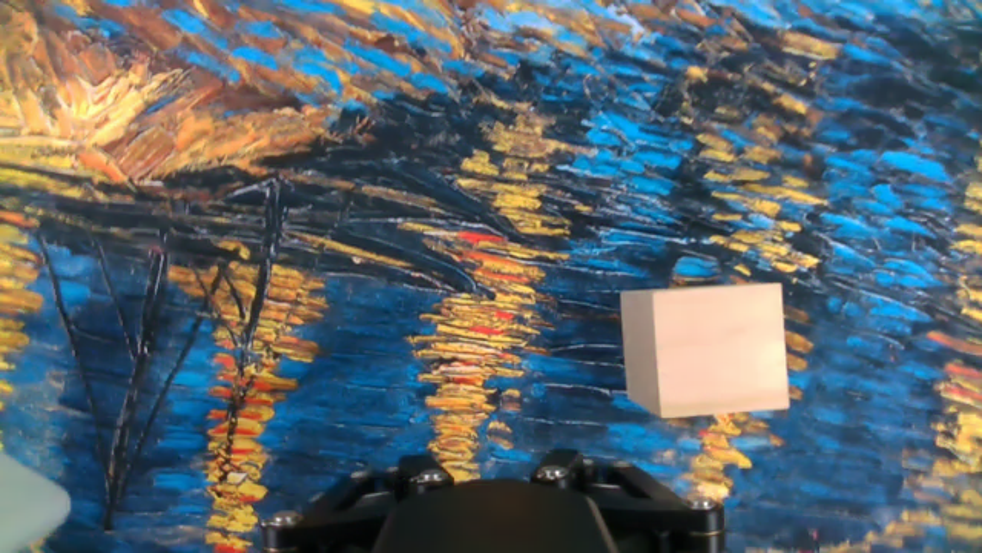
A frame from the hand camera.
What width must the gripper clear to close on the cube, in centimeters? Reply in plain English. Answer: About 7.8 centimeters.
